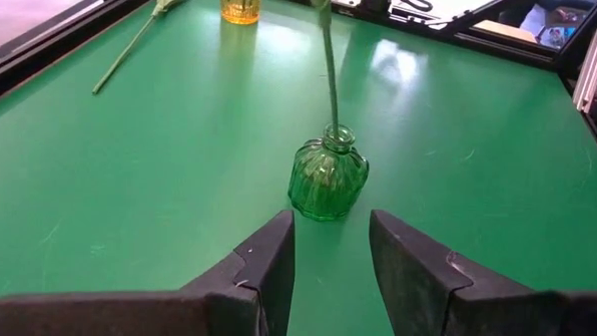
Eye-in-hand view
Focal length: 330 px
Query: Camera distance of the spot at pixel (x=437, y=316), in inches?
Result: 2.5 inches
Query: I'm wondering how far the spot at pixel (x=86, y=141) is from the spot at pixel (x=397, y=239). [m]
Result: 0.336 meters
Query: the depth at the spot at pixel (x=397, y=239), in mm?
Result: 81 millimeters
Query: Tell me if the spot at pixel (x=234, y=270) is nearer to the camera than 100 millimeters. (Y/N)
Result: Y
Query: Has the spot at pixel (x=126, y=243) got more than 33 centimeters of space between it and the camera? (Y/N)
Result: N
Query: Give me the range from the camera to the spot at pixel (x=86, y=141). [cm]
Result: 31.9 centimeters
